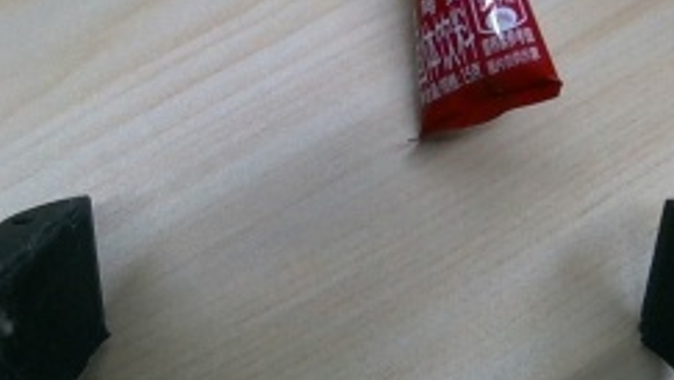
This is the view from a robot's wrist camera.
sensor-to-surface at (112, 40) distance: 11.7 cm
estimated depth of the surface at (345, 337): 9.9 cm
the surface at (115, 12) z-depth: 11.9 cm
